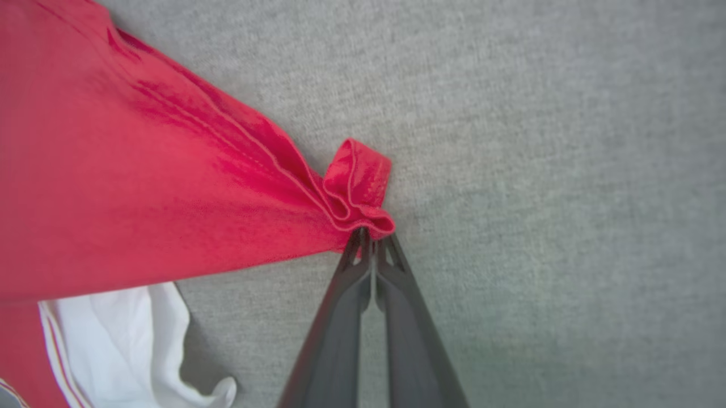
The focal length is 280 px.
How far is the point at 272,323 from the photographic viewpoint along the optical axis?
113 mm

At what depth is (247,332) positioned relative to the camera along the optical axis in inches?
4.58

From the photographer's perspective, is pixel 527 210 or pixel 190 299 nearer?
pixel 527 210

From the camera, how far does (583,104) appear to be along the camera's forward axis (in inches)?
3.31

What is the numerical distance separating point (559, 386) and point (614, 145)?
0.082m

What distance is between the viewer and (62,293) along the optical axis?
12.8cm

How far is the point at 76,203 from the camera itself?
4.76 inches

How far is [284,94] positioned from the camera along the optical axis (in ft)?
0.333

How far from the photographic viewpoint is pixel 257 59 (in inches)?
4.03

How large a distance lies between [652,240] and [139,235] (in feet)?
0.621

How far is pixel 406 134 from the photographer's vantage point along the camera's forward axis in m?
0.095

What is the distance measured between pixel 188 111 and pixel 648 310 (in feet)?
0.575

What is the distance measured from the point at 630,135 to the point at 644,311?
0.056 metres

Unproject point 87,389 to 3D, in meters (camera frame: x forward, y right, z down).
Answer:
(0.132, -0.140, 0.095)

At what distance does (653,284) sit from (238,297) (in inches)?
5.83

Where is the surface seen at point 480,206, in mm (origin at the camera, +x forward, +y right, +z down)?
(93, 40, 1)

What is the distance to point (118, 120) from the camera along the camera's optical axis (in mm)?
113

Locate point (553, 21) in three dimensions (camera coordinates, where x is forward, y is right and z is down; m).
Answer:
(0.084, 0.060, -0.057)

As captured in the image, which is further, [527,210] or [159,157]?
[159,157]

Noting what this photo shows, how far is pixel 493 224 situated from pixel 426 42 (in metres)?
0.064
